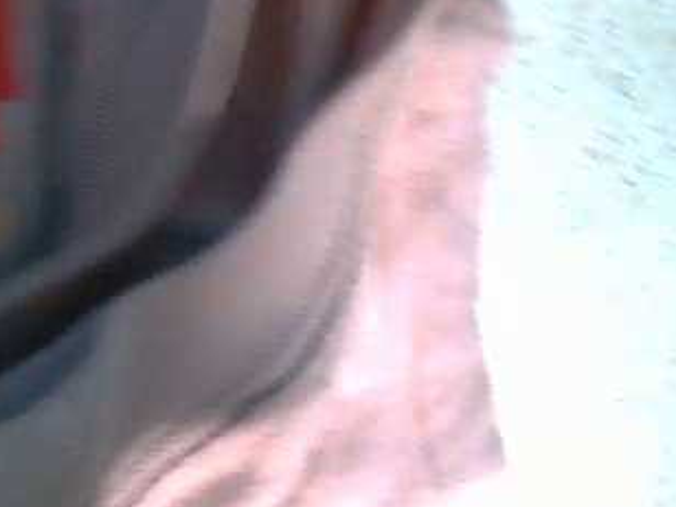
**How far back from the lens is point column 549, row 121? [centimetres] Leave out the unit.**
24.9

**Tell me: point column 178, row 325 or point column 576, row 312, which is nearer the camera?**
point column 178, row 325

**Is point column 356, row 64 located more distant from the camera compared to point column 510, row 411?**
No

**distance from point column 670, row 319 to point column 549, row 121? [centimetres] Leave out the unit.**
11.2

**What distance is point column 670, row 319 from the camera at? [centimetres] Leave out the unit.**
32.1

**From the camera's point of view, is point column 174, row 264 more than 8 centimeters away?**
Yes

